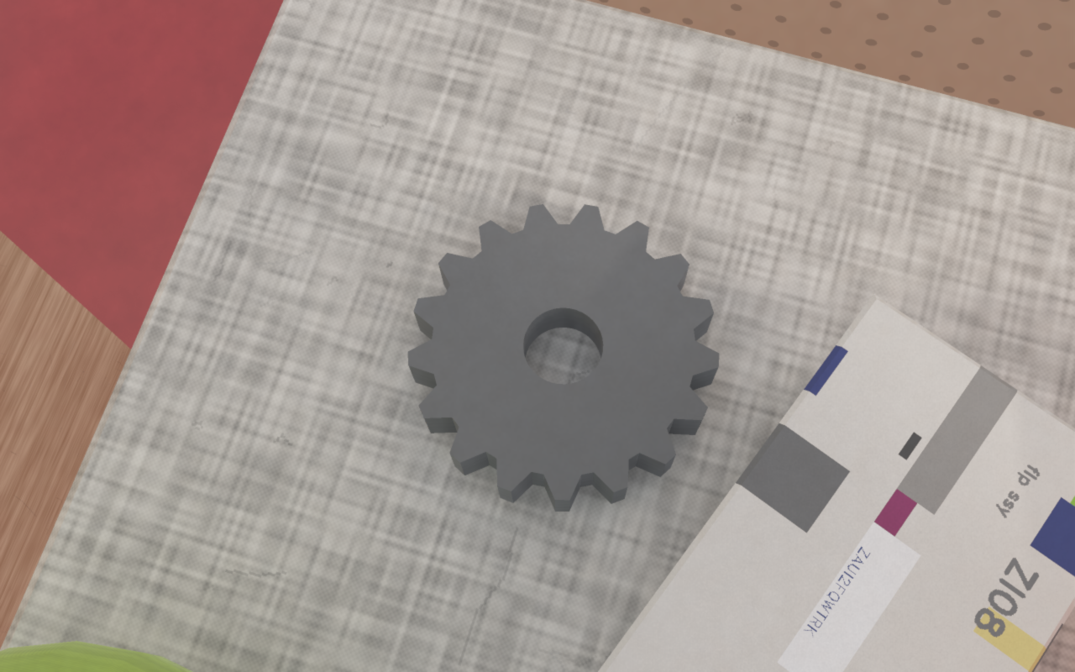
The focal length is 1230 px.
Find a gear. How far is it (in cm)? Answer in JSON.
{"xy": [584, 412], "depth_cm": 19.6}
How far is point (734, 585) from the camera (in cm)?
16.0
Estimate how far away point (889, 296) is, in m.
0.213
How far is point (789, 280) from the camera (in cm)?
21.4
